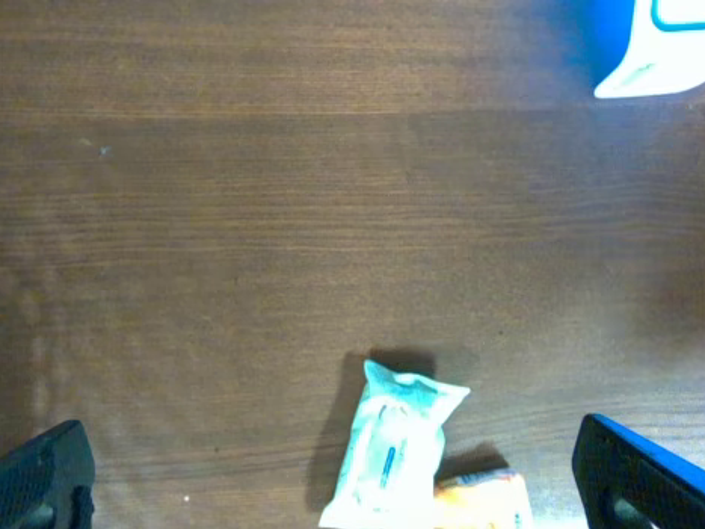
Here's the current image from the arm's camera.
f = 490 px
[request] Tell me which way, left or right, the TCP should go for the packet near (406, 402).
[reply] right
[request] What distance along the pointing axis separates the jaws from the packet near (406, 402) (centimetres)? Digits only.
[reply] 20.0
